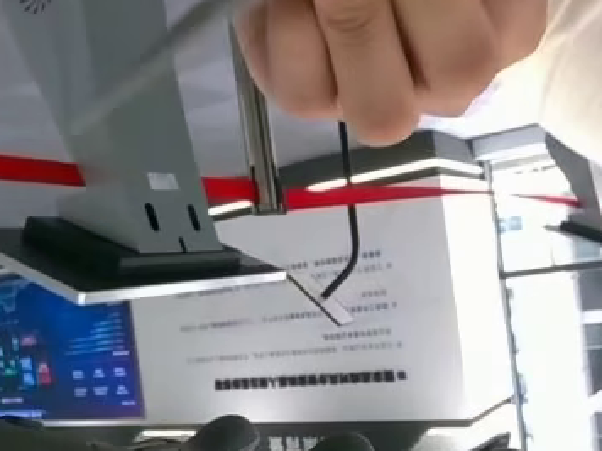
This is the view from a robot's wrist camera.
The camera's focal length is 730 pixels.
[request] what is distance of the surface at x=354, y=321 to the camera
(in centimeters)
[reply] 586.2
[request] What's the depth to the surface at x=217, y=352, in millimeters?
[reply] 6439
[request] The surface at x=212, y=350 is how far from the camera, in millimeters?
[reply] 6465
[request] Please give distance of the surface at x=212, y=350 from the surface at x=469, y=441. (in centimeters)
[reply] 240.8
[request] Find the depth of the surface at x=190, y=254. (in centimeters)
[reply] 123.4
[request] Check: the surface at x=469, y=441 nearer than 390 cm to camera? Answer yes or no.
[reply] No
